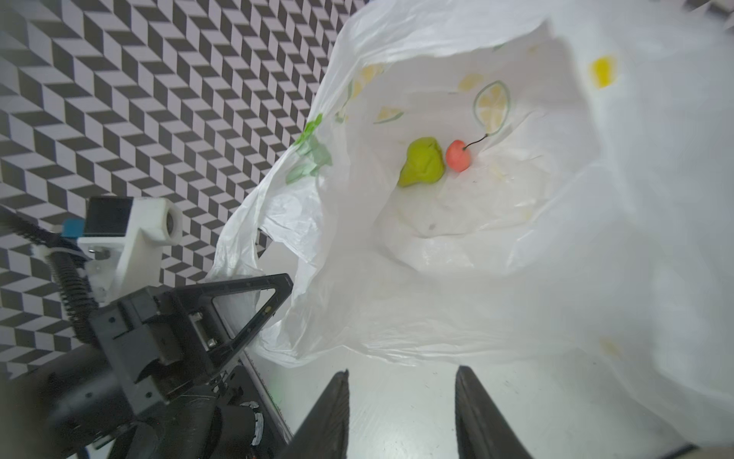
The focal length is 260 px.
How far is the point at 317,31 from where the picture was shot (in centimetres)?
53.5

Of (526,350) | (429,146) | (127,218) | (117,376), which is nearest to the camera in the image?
(117,376)

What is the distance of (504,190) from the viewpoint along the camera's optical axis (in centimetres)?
34.9

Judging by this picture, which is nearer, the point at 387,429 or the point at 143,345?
the point at 143,345

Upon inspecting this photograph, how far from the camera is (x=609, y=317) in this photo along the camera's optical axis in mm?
249

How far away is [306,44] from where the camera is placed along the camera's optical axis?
1.737 feet

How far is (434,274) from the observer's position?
341 mm

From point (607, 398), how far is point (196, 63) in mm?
672

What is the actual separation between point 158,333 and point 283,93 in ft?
1.666

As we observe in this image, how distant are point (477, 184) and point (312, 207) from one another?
27.0 cm

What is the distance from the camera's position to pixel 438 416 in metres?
0.267

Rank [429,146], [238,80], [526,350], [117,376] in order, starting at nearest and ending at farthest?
[117,376], [526,350], [429,146], [238,80]

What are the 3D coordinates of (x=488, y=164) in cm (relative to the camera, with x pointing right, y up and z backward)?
(16.2, 9.0, -37.2)

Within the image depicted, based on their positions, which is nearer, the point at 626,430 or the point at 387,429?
the point at 626,430

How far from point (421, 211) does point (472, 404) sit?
0.324m

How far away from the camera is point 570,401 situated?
0.760ft

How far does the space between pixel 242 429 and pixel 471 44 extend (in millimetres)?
423

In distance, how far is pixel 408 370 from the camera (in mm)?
301

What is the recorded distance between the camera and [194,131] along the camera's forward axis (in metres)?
0.462

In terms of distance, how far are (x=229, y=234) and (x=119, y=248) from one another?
0.069m

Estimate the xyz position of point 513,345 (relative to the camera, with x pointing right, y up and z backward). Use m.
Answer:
(0.144, -0.114, -0.271)

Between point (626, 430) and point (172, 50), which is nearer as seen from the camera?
point (626, 430)

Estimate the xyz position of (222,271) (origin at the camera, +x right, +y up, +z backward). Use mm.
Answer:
(-120, -29, -200)
